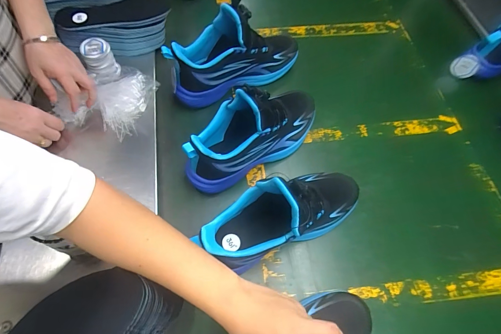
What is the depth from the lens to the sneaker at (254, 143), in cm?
49.1
